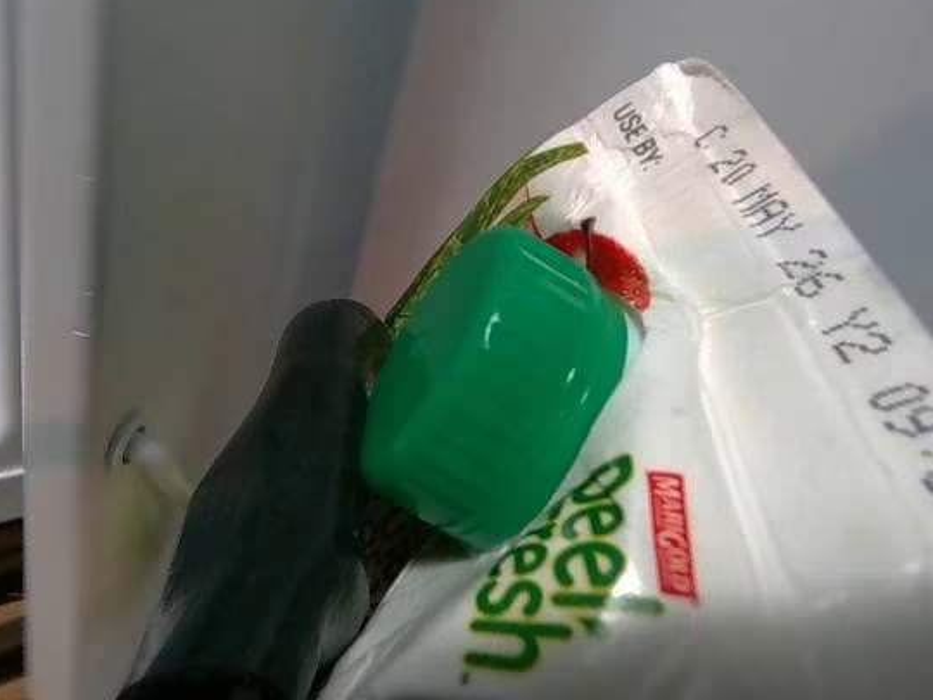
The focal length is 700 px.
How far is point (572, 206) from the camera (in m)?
0.08
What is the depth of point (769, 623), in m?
0.07
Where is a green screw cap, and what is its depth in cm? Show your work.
Location: (496, 381)
Endpoints: (416, 512), (571, 259)
Apparent span = √((571 - 416)² + (512 - 259)²) = 297 px
Actual span ≈ 2.7 cm
Depth = focal length · actual span / apparent span = 700 · 2.7 / 297 = 6.4 cm
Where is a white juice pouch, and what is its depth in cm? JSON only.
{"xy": [653, 548], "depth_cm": 6.2}
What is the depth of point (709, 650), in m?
0.06
